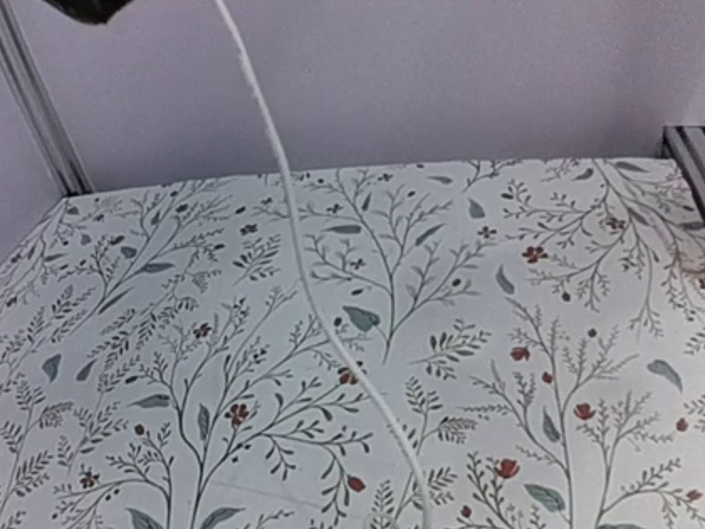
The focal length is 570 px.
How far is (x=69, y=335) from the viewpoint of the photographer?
0.44 meters

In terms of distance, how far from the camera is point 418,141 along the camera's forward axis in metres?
0.59

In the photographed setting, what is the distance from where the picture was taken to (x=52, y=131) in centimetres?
66.7

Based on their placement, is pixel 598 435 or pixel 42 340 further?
pixel 42 340

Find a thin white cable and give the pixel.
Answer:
(309, 303)

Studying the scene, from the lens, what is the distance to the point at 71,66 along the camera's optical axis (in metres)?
0.61

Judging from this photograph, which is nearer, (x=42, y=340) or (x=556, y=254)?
(x=556, y=254)

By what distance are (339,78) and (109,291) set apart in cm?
30.6

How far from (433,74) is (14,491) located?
50.8 cm

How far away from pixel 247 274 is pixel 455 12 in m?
0.31

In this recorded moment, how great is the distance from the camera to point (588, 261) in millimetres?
387

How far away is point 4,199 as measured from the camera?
24.19 inches

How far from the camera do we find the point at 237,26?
1.792 feet

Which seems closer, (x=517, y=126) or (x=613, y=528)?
(x=613, y=528)

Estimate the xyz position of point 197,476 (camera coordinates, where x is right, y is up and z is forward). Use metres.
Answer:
(-0.090, -0.122, 0.307)

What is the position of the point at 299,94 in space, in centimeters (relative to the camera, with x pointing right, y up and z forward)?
(-5.5, 17.8, 58.3)

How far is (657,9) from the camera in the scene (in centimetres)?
45.1

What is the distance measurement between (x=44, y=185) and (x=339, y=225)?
0.45 metres
